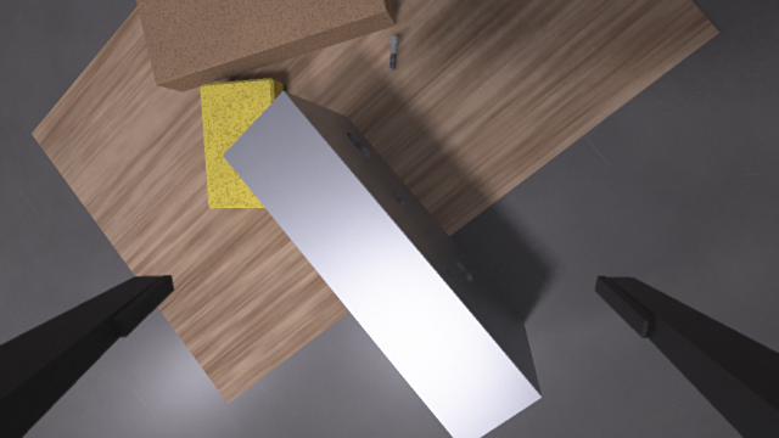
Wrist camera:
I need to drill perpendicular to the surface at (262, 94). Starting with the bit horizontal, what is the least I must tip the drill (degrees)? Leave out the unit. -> 90
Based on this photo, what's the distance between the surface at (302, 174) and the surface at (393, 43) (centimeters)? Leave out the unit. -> 13.6
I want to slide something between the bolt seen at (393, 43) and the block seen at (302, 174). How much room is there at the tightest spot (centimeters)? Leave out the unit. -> 4.6
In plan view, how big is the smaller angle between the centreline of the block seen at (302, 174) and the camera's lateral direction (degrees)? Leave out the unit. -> 49
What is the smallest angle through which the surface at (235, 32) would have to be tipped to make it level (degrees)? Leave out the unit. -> 0
